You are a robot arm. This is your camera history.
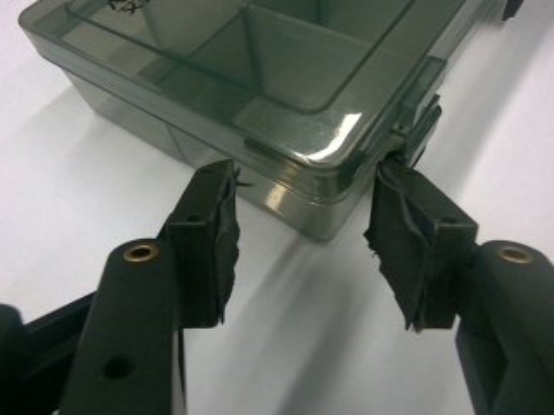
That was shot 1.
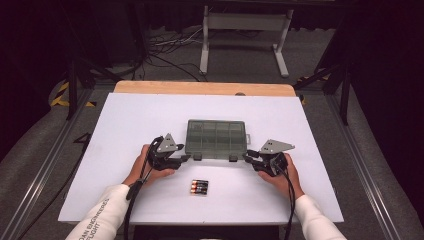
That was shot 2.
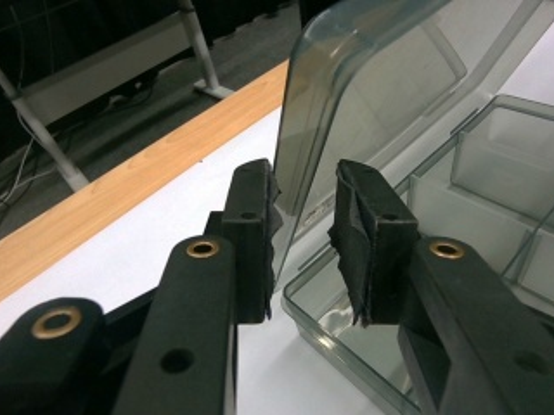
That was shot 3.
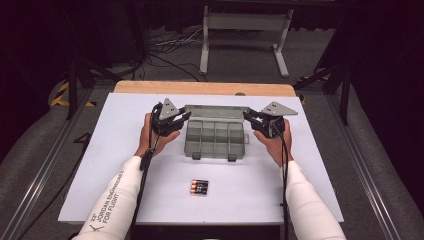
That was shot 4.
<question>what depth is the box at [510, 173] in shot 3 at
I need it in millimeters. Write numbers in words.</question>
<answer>two hundred ten millimetres</answer>
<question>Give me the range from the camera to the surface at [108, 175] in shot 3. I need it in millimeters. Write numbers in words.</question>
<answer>three hundred sixty-eight millimetres</answer>
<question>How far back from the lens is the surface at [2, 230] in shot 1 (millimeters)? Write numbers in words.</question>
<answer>one hundred forty-three millimetres</answer>
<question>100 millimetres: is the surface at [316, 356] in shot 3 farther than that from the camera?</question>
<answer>yes</answer>
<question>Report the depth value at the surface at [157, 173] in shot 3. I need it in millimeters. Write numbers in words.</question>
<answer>three hundred fifty-six millimetres</answer>
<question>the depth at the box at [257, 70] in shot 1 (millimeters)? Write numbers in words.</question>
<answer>one hundred millimetres</answer>
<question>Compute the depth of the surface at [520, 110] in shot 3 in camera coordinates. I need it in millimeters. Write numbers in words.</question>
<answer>two hundred twenty-seven millimetres</answer>
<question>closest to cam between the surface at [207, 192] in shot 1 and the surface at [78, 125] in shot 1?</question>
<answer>the surface at [207, 192] in shot 1</answer>
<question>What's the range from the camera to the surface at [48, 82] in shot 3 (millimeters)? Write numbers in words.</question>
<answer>one thousand three hundred seventy-seven millimetres</answer>
